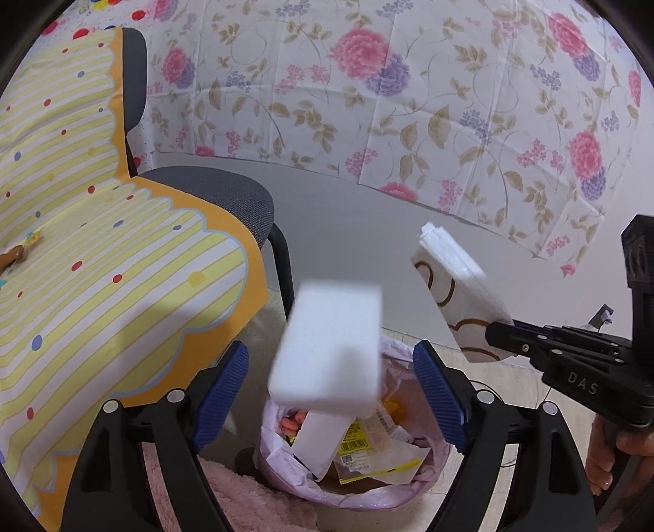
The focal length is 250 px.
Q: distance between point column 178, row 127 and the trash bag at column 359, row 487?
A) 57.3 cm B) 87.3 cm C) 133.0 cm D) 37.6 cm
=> B
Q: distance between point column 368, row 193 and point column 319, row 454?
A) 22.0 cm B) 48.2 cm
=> B
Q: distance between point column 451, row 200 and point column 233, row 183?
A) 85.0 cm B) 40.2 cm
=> B
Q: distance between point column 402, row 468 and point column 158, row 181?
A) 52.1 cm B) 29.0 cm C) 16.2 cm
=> A
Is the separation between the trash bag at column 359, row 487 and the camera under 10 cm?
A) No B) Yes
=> A
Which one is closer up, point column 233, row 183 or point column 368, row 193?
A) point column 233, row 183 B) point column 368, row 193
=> A
